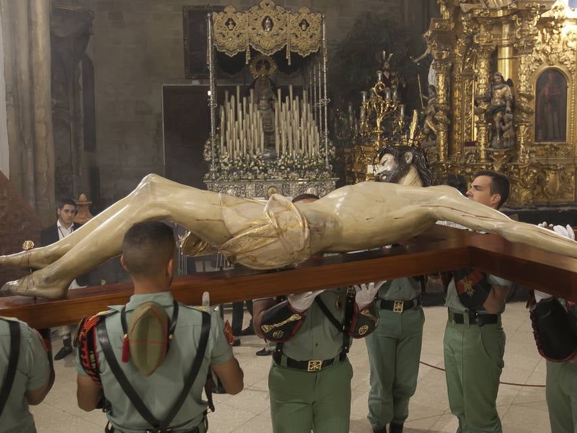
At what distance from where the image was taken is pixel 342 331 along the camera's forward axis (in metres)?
2.82

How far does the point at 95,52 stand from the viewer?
13.6 m

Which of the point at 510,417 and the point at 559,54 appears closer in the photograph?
the point at 510,417

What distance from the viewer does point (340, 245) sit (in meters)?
2.51

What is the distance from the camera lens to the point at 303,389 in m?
2.71

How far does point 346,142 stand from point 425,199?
899 centimetres

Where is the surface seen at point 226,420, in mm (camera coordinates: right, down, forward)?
(-465, 1519, 4316)

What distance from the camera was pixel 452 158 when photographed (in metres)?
9.18

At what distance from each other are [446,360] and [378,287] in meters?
0.82

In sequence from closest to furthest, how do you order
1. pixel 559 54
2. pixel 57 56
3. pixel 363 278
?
pixel 363 278 < pixel 559 54 < pixel 57 56

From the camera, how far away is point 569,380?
8.44 ft

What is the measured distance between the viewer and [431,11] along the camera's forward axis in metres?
15.1

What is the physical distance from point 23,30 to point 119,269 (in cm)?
372

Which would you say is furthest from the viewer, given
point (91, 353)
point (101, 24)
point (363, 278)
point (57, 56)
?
point (101, 24)

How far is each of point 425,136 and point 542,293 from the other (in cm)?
766

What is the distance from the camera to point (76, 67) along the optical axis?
10.9m

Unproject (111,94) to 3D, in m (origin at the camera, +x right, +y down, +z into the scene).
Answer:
(-4.23, -2.92, 13.63)

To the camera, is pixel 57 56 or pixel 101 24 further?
pixel 101 24

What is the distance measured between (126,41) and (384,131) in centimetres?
717

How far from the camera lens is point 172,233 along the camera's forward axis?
208 cm

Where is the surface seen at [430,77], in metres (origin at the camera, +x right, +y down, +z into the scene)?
(2.52, -2.47, 10.02)

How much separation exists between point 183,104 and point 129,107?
4.54 ft

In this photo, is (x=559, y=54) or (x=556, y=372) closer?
(x=556, y=372)
